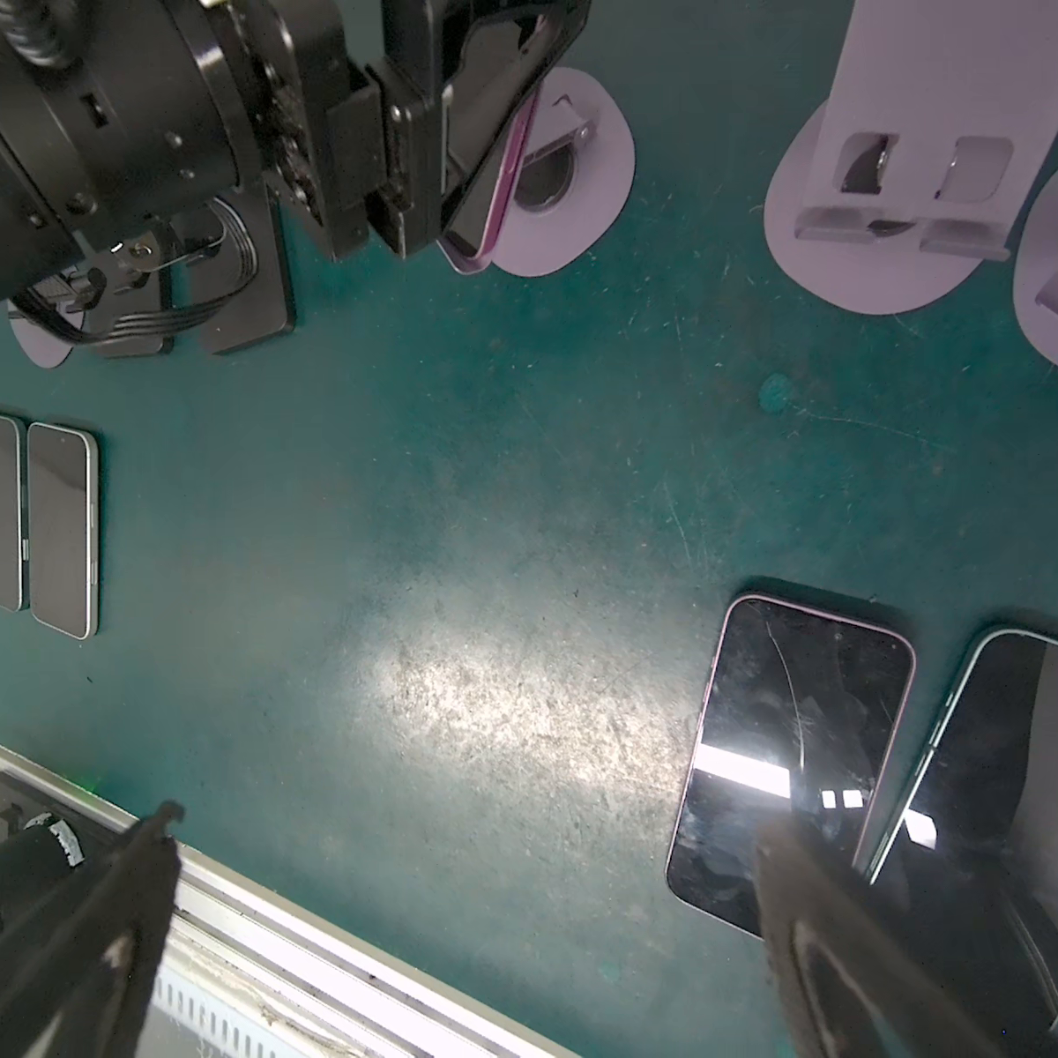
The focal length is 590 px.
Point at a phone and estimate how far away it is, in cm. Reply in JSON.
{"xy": [808, 685], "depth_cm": 25.1}
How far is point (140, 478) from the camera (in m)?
0.417
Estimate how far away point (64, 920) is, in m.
0.070
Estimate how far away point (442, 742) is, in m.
0.338
